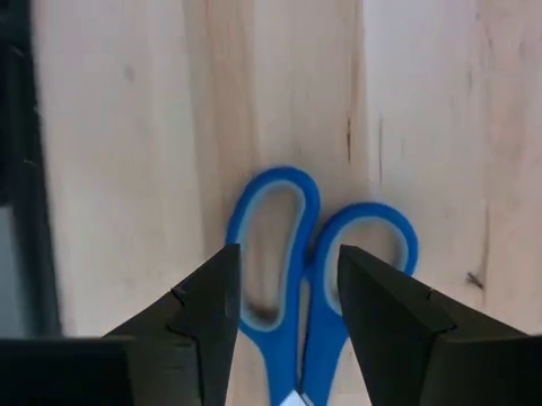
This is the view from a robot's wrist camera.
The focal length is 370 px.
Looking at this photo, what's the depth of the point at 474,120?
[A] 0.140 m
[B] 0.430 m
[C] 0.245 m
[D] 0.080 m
[A] 0.140 m
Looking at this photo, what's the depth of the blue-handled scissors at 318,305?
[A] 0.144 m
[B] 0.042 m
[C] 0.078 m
[A] 0.144 m
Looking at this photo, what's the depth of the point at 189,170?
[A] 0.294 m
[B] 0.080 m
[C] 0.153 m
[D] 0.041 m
[C] 0.153 m
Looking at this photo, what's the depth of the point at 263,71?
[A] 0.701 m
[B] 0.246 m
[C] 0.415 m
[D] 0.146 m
[D] 0.146 m
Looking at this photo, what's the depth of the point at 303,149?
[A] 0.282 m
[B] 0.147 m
[B] 0.147 m
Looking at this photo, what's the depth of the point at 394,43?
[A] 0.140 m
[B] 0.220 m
[A] 0.140 m
